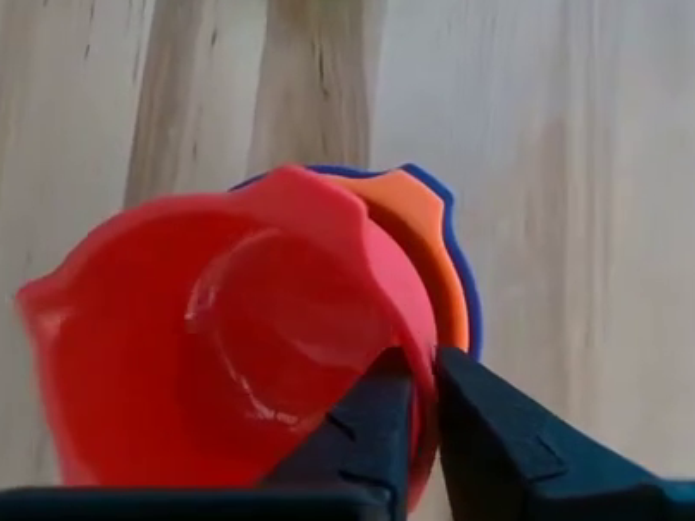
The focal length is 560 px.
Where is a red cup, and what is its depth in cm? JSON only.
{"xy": [215, 315], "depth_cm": 12.5}
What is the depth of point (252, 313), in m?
0.124
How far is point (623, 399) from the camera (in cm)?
19.0
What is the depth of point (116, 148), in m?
0.206
